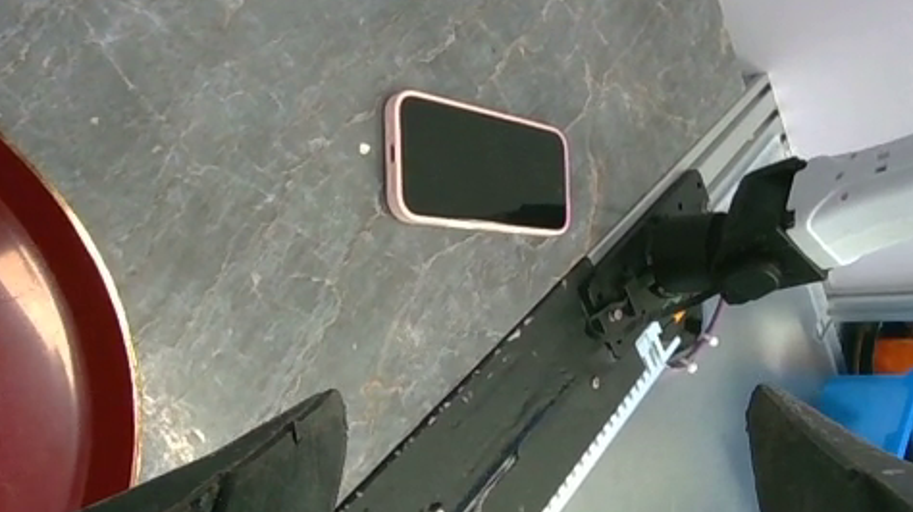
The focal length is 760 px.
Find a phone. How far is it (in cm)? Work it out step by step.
Position in the image: (469, 164)
Endpoints: (471, 227), (482, 108)
Size in the image = √((482 − 471)² + (227 − 108)²) = 120 px
Real size ≈ 7.6 cm
Distance = focal length × real size / size in the image = 760 × 7.6 / 120 = 48.1 cm
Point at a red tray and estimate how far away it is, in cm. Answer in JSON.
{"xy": [31, 376], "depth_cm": 29.3}
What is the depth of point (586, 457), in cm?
55.4
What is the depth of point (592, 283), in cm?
55.6
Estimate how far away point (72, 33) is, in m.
0.311
